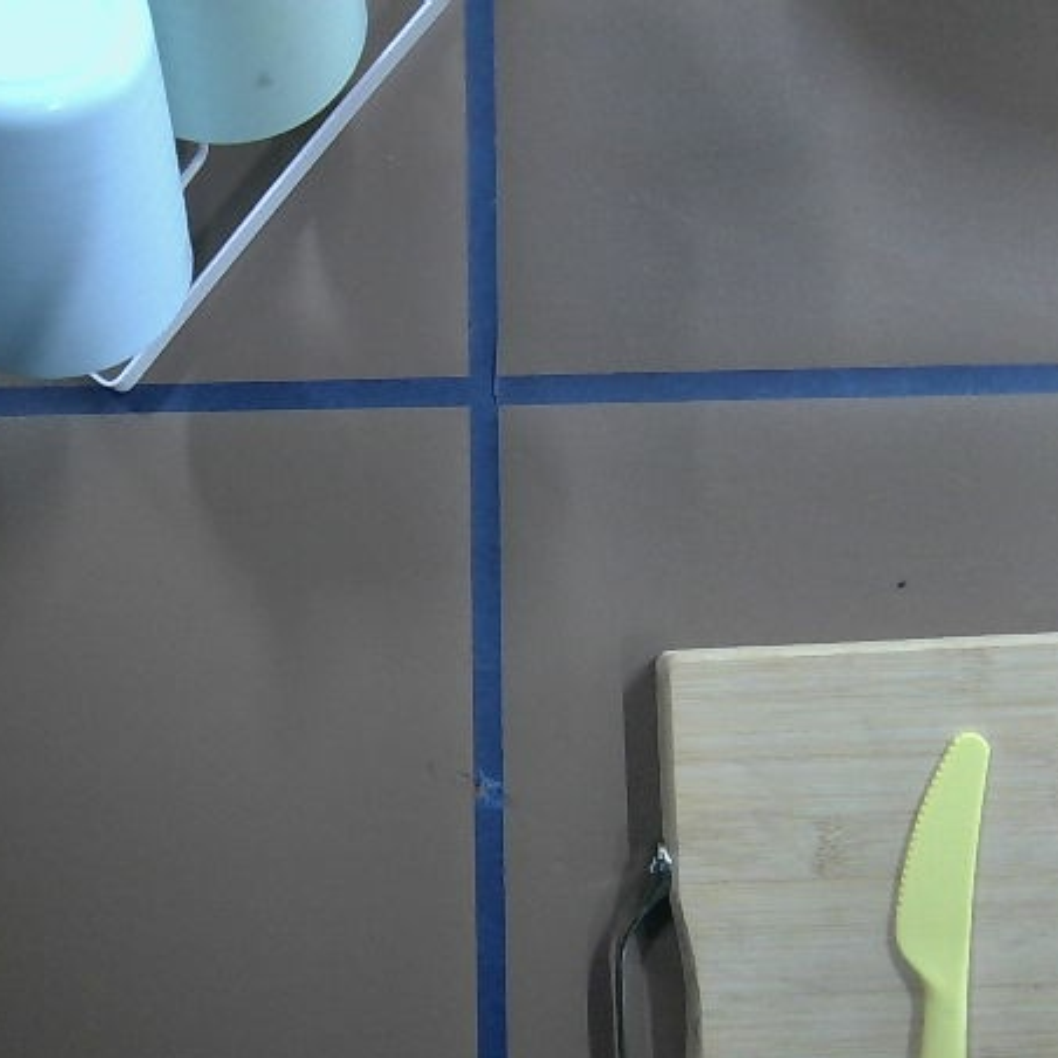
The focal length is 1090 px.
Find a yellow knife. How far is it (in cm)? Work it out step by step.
Position in the image: (942, 925)
Endpoints: (894, 924), (973, 929)
Span in the image = √((973 − 894)² + (929 − 924)²) = 79 px
Physical span ≈ 2.4 cm
Depth = focal length × physical span / span in the image = 1090 × 2.4 / 79 = 33.1 cm
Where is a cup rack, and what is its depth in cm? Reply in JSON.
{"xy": [260, 216], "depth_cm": 36.2}
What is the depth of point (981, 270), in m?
0.353
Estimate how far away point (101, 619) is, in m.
0.365
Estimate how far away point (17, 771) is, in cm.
36.6
